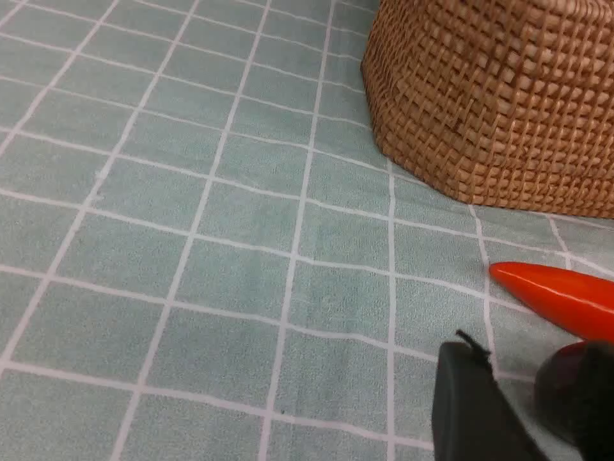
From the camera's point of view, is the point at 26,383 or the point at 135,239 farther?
the point at 135,239

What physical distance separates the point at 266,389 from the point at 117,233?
9.5 cm

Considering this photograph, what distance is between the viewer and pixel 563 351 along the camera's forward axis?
234 millimetres

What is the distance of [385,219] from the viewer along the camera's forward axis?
30.0 cm

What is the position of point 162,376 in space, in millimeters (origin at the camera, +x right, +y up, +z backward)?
(-53, -54, -212)

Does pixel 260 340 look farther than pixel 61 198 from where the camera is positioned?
No

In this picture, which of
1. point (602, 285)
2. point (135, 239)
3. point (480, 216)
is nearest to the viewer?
point (135, 239)

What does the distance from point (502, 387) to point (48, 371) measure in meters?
0.180

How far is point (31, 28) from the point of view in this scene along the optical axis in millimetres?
341

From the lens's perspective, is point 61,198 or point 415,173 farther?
point 415,173

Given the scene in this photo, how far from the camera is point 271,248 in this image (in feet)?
0.878

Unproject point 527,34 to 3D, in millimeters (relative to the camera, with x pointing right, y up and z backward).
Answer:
(98, 87, -260)

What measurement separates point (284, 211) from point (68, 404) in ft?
0.436

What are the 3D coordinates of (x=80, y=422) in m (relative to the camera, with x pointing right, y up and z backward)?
(-0.076, -0.064, -0.193)

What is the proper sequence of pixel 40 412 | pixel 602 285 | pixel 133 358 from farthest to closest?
pixel 602 285, pixel 133 358, pixel 40 412

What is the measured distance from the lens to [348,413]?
0.220 meters

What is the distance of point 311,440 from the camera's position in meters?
0.209

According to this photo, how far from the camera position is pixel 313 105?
358mm

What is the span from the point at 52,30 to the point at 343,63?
185mm

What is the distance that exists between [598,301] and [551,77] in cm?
10.7

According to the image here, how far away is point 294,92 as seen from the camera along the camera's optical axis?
362 millimetres

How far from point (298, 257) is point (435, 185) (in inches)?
4.00

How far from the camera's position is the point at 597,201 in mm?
332
